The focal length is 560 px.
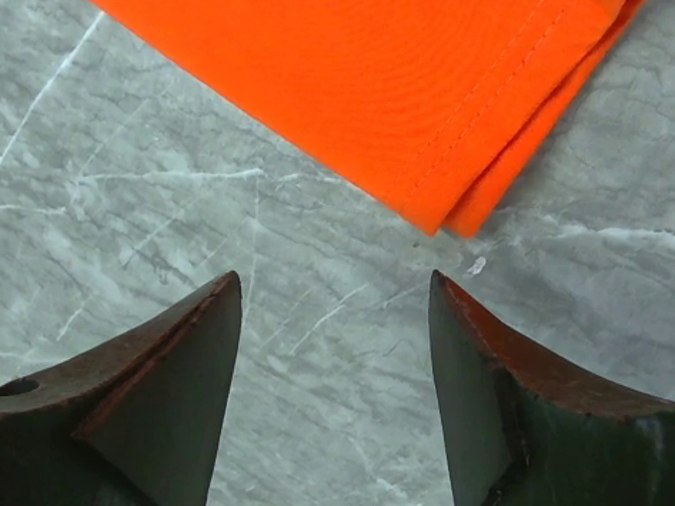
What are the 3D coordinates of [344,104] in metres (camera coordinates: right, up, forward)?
(0.002, 0.046, 0.170)

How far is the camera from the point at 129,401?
7.9 centimetres

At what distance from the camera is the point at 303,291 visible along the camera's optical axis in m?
0.22

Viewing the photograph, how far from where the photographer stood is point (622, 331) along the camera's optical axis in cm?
17.2

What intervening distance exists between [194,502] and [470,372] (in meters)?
0.06

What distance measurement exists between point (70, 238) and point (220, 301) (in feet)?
0.54

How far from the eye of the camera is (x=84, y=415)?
67 millimetres

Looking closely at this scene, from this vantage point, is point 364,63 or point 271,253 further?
point 271,253

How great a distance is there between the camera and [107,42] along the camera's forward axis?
0.690 ft

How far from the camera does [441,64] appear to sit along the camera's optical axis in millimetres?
154

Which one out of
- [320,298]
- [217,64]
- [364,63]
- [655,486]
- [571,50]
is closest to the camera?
[655,486]

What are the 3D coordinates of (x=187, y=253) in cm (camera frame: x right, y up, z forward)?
(-6.1, 0.0, 23.2)

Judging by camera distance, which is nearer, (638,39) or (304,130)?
(638,39)

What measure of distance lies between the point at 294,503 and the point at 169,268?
12.1 cm

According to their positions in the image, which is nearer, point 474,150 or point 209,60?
point 474,150

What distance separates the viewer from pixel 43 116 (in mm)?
237

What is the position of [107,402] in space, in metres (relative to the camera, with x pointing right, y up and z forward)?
(-0.029, -0.019, 0.073)

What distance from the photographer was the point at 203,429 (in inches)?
4.53

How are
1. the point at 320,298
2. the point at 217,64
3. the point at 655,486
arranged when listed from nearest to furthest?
the point at 655,486
the point at 217,64
the point at 320,298

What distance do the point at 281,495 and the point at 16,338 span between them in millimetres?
164

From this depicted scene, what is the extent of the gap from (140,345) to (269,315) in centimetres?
13.0

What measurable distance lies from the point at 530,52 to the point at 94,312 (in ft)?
0.73

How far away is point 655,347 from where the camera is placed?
170 mm
